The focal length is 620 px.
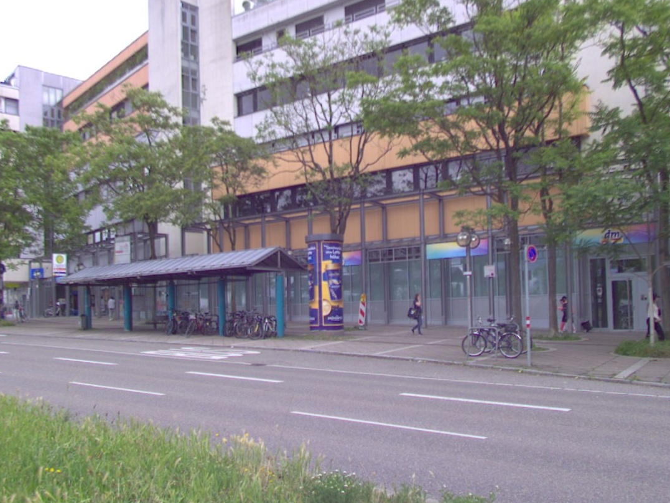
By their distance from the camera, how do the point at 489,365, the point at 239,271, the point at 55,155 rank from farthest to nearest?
the point at 55,155 > the point at 239,271 > the point at 489,365

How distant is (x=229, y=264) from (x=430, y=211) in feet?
38.8

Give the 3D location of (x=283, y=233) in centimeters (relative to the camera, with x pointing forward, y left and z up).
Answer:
(3784, 310, 102)

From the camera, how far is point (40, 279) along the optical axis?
5501cm

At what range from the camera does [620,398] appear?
11.0 meters

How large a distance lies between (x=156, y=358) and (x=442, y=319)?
16093 millimetres

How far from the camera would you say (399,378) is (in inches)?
568

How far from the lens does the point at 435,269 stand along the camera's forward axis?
105 ft

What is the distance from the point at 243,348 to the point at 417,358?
741cm

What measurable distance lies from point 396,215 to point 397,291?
13.0 feet

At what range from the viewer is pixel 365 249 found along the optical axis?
1246 inches

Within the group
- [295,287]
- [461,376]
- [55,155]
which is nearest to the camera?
[461,376]

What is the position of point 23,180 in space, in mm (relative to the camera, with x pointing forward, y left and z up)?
(37985, 19019, 4173)

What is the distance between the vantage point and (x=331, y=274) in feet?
82.6

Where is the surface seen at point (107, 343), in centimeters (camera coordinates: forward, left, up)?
(2698, 999, -393)

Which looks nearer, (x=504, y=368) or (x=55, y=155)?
(x=504, y=368)

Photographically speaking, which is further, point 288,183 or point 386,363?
point 288,183

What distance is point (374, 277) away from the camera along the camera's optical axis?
34.2 m

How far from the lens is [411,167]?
3345 centimetres

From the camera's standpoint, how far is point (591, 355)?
702 inches

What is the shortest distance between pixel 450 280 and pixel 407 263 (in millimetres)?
2599

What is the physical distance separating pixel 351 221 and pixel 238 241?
28.3 feet

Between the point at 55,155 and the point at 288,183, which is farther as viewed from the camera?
the point at 55,155
